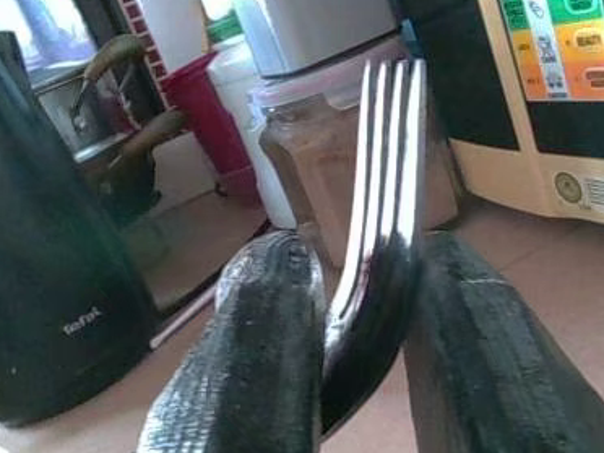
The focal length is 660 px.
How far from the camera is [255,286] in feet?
0.251

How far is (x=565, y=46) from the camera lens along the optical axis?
31.8cm

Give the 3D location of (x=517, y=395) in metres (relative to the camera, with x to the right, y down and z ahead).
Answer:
(0.020, 0.016, 0.061)

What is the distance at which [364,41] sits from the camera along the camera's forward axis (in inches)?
18.08

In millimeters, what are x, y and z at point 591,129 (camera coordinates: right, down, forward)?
(149, -50, 327)

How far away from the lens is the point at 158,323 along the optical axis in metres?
0.507

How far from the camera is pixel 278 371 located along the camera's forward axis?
0.064 metres

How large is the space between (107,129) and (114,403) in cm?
28.9

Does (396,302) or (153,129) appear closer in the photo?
(396,302)

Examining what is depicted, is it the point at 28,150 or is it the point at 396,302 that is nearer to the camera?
the point at 396,302

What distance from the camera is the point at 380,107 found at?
3.83 inches

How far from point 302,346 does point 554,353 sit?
0.027 metres

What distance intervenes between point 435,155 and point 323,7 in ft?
0.421

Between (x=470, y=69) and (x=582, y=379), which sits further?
(x=470, y=69)

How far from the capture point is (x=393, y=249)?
0.089 meters

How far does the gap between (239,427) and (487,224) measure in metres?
0.435

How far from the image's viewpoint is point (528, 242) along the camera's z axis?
1.377 ft
